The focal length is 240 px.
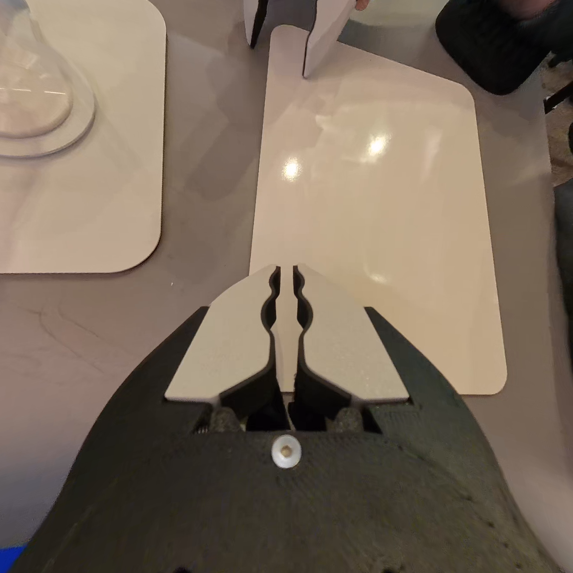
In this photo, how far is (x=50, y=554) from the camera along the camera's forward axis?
40 mm

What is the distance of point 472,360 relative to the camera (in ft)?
0.668

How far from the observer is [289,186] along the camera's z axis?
0.195 metres

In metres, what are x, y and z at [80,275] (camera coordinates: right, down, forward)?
(-0.128, -0.007, 0.150)

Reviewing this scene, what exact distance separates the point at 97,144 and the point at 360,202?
19.8cm

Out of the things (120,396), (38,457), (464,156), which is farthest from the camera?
(464,156)

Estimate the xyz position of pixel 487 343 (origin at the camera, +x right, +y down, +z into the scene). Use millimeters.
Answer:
(176, 50, 211)

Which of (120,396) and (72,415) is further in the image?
(72,415)

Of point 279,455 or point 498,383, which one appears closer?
point 279,455

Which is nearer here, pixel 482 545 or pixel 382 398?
pixel 482 545

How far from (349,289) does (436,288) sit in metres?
0.082

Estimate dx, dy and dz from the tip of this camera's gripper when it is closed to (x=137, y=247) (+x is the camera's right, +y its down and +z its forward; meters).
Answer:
(-0.099, -0.015, 0.016)

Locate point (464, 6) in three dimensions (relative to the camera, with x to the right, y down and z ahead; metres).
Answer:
(0.197, -0.310, 0.266)

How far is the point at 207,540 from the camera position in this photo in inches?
1.52

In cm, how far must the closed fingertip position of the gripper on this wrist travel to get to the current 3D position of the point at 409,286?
12.0

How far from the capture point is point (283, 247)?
0.604 feet

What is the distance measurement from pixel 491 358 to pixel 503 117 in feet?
0.895

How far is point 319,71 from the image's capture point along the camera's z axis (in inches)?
8.80

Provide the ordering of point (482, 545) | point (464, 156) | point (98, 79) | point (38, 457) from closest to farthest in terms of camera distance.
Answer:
point (482, 545) < point (38, 457) < point (98, 79) < point (464, 156)

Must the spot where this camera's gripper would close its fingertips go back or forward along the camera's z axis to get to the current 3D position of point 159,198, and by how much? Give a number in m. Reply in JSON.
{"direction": "forward", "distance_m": 0.025}

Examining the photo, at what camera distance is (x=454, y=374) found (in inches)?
7.76

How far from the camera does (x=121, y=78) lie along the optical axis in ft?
0.577

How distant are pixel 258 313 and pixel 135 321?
4.18 inches

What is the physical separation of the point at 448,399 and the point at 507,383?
0.215 metres

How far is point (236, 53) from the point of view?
207 mm

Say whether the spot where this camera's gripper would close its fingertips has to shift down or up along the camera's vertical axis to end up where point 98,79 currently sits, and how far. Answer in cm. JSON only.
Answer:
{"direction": "up", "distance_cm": 13.7}
